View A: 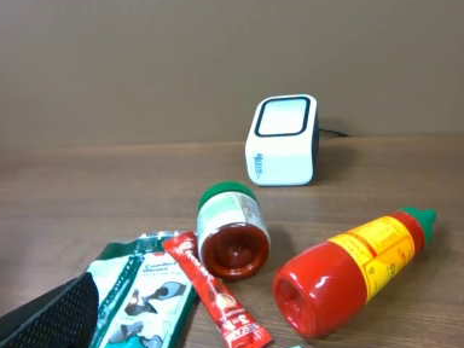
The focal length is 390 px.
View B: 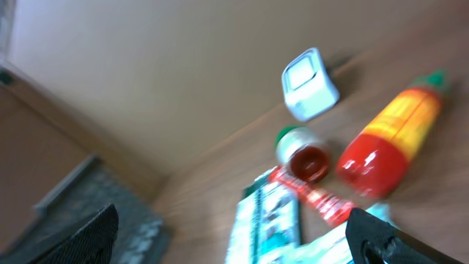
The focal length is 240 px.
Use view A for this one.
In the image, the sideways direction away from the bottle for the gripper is left.
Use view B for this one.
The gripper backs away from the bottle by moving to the left.
